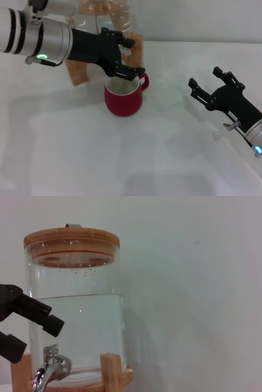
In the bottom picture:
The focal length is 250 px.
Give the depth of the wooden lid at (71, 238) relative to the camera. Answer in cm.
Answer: 35.0 centimetres
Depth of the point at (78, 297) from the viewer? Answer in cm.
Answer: 35.5 centimetres
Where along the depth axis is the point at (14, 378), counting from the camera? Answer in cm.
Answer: 39.5 centimetres
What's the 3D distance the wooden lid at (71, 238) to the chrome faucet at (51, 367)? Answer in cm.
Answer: 17.6 centimetres
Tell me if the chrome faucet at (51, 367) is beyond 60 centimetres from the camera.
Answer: no
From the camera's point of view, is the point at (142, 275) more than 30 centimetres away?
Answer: yes
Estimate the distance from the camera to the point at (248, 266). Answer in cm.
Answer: 39.3 centimetres
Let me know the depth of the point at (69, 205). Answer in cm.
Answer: 60.9 centimetres
